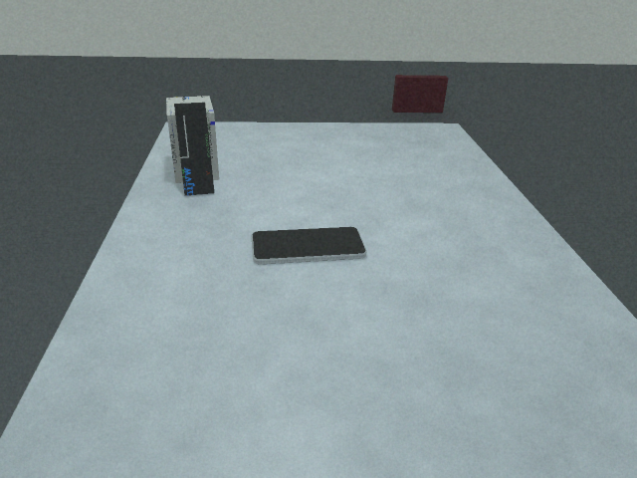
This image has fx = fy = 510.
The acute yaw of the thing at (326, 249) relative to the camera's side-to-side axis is 8 deg.
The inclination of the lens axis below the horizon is 32 deg.
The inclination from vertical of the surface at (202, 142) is 22 deg.
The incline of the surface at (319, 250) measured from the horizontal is 0 deg.
